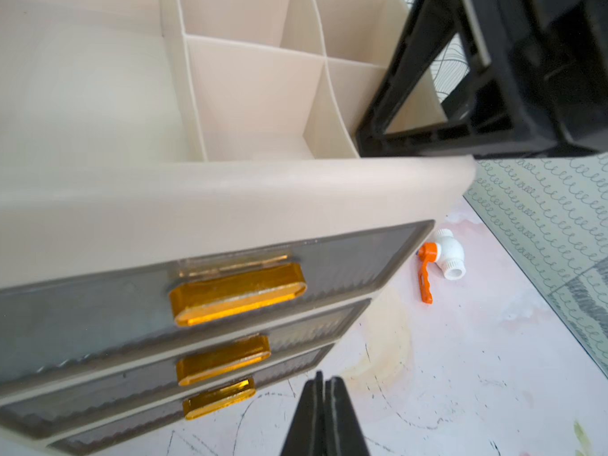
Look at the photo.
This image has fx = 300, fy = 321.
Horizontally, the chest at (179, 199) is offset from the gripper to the left.
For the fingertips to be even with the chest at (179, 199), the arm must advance 1.0 cm.
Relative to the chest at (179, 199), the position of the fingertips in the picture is lower.
